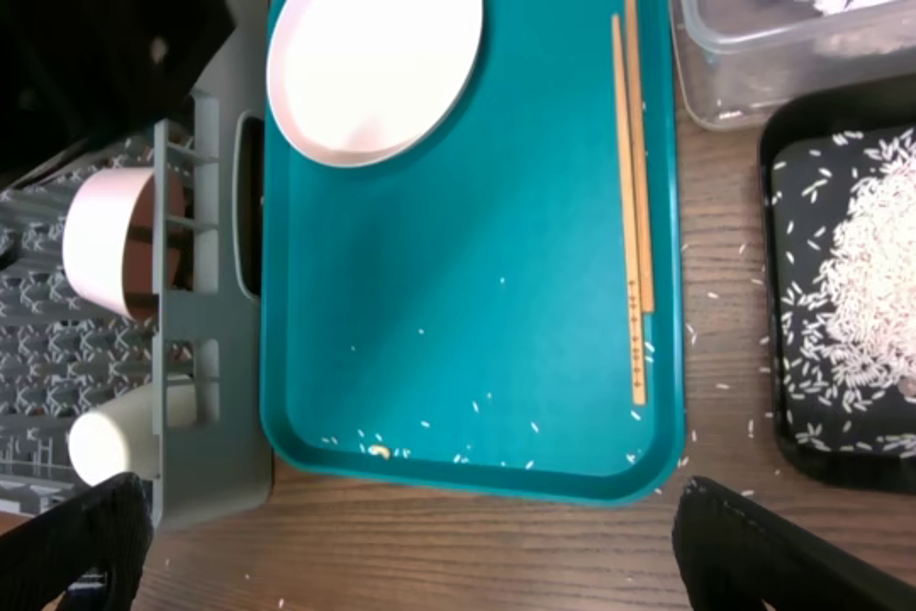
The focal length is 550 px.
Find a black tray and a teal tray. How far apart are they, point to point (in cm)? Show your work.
Black tray: pixel (906, 100), depth ≈ 26.2 cm
Teal tray: pixel (445, 252), depth ≈ 38.7 cm
Difference across the image ≈ 22.2 cm
Depth difference = 38.7 − 26.2 = 12.5 cm
Distance = √(difference across the image² + depth difference²) = √(22.2² + 12.5²) = 25.5 cm
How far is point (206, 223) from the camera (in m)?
0.410
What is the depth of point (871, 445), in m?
0.273
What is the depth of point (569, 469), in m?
0.340
